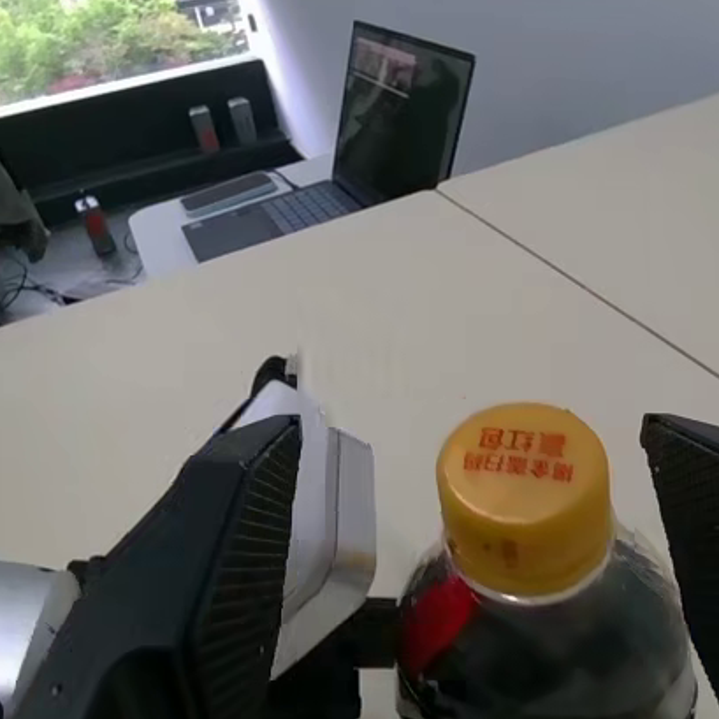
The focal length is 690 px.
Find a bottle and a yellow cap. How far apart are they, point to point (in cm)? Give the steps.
Bottle: at (542, 644), depth ≈ 12.1 cm
Yellow cap: at (524, 493), depth ≈ 10.4 cm
Offset across the image ≈ 3.0 cm
Depth offset = 12.1 − 10.4 = 1.7 cm
Straight-line distance = √(offset across the image² + depth offset²) = √(3.0² + 1.7²) = 3.4 cm
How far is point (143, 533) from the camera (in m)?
0.069
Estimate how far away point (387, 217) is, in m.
0.577
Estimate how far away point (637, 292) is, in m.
0.423
